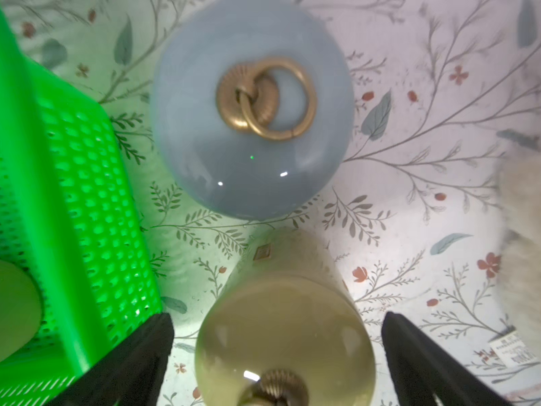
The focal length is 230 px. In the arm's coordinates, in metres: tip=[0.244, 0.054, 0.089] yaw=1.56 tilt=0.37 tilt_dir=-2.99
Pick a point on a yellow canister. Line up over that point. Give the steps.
Yellow canister: at (285, 337)
Spot straight below the gripper: (278, 328)
Error right in the picture ≈ 0.004 m
Error up in the picture ≈ 0.002 m
Picture right, in the arm's axes = (cos(yaw), sin(yaw)) = (cos(1.56), sin(1.56)) = (0.011, 1.000)
Picture up, in the arm's axes = (-sin(yaw), cos(yaw)) = (-1.000, 0.011)
Move = error right * picture right + error up * picture up = 0.004 * (0.011, 1.000) + 0.002 * (-1.000, 0.011) = (-0.002, 0.004) m
Goal = tip + move = (0.244, 0.054) + (-0.002, 0.004) = (0.242, 0.058) m
Distance to move = sqrt((-0.002)^2 + 0.004^2) = 0.004 m
Lined up before moving (within 0.02 m)? 0.004 < 0.02, so yes
